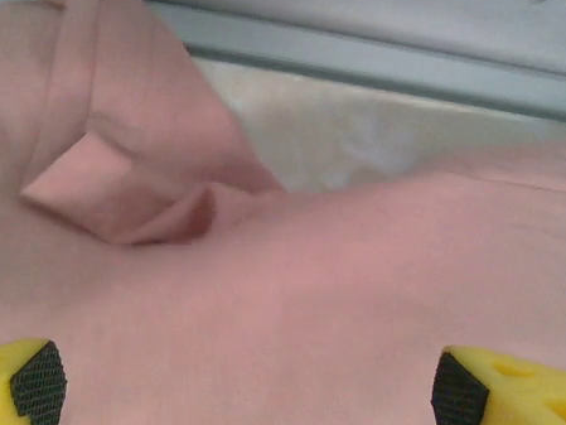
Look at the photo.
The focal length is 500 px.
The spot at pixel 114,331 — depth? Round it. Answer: Depth: 21 cm.
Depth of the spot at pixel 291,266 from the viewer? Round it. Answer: 23 cm from the camera.
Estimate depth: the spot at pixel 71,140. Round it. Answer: That's 22 cm.
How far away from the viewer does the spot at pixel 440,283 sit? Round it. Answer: Around 24 cm.
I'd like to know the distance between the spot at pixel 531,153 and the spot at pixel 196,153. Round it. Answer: Close to 17 cm.
